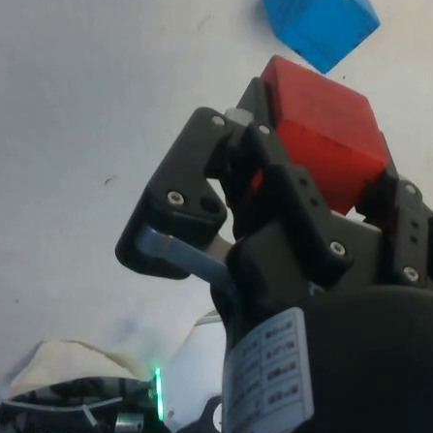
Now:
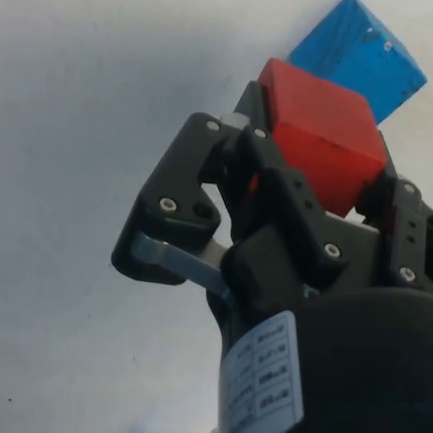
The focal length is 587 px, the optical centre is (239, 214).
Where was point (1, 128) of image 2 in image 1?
[2, 66]
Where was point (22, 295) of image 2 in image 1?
[25, 213]
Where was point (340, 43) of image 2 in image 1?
out of view
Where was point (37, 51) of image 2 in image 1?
out of view
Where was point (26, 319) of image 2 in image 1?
[29, 233]
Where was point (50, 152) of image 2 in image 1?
[47, 87]
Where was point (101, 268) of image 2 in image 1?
[95, 188]
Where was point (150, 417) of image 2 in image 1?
[141, 314]
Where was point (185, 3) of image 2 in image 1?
out of view
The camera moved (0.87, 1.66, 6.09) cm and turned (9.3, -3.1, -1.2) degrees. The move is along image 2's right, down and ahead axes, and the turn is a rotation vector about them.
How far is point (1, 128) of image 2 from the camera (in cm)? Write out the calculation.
Match in image 1: (2, 66)
Lens distortion: small
With the camera's turn undone = (2, 66) rotated by (-9.3, 3.1, 1.2) degrees = (46, 162)
Shift in x = 46 - 1 = 45 px
Pixels from centre = 46 - 239 = -193 px
Depth = (focal length * move right - pixels from centre * move ahead) / shift = (587 * 0.87 - (-193) * 6.09) / 45 = (510.69 - (-1175.37)) / 45 = 1686.06 / 45 = 37.5 cm
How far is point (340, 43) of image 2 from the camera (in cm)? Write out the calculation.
Match in image 1: out of view, so can't triangulate
Estimated depth ≈ 31.8 cm
